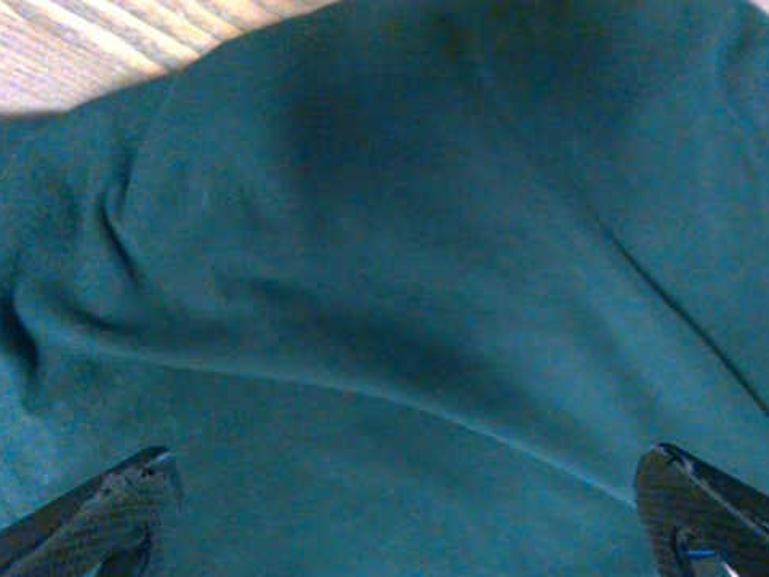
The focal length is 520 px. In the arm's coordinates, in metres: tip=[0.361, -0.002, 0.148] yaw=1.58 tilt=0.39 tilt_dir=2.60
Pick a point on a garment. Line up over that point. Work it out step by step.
Garment: at (473, 242)
Going straight down, the gripper lands at: (340, 318)
Offset right in the image ≈ 0.065 m
Offset up in the image ≈ 0.036 m
Image right, in the arm's axes = (cos(yaw), sin(yaw)) = (cos(1.58), sin(1.58)) = (-0.009, 1.000)
Image up, in the arm's axes = (-sin(yaw), cos(yaw)) = (-1.000, -0.009)
Move = offset right * image right + offset up * image up = 0.065 * (-0.009, 1.000) + 0.036 * (-1.000, -0.009) = (-0.037, 0.065) m
Target = tip + move = (0.361, -0.002) + (-0.037, 0.065) = (0.324, 0.063) m
Distance to move = sqrt((-0.037)^2 + 0.065^2) = 0.075 m
Lined up to begin with (within 0.02 m)? 0.075 >= 0.02, so no
